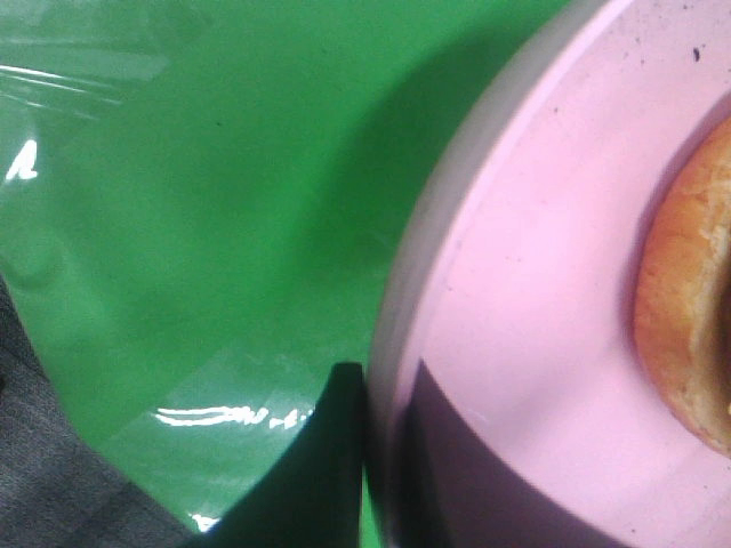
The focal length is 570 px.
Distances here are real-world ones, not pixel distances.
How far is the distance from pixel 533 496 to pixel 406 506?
0.080 feet

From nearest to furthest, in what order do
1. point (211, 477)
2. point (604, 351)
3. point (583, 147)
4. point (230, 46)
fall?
point (583, 147) < point (604, 351) < point (230, 46) < point (211, 477)

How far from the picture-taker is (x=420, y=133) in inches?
8.19

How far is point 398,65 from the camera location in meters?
0.195

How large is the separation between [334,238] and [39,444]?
2.764 ft

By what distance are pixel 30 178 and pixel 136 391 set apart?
0.243ft

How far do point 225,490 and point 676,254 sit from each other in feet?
0.568

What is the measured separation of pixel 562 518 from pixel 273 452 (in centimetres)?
17.0

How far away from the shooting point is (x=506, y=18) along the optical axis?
0.208 meters

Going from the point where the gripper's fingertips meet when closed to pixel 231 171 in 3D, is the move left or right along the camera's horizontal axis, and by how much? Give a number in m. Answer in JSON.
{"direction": "left", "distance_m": 0.043}

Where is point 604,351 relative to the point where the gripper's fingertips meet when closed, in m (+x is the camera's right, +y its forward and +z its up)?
(0.057, 0.018, 0.008)

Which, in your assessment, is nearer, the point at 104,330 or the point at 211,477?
the point at 104,330

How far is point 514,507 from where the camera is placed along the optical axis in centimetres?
6.9

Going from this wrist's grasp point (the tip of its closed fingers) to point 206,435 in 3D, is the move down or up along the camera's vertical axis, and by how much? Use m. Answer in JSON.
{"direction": "down", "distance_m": 0.034}

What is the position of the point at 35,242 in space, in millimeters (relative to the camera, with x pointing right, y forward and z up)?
(-92, 162, 3)

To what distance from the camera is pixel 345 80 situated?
7.41 inches

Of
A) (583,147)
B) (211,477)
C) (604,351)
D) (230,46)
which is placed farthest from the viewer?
(211,477)

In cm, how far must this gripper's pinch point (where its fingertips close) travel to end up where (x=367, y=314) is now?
9.9

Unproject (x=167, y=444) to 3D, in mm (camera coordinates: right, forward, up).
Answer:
(-68, 198, -66)

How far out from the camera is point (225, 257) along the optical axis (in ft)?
0.616

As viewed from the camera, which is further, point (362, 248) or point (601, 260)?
point (362, 248)

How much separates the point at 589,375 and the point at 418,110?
0.362ft

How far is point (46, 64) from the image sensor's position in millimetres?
151

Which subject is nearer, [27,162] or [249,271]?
[27,162]

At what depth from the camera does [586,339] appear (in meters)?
0.134

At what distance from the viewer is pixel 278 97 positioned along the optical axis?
0.592ft

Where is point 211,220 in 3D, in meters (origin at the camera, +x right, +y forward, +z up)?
(-0.049, 0.182, 0.010)
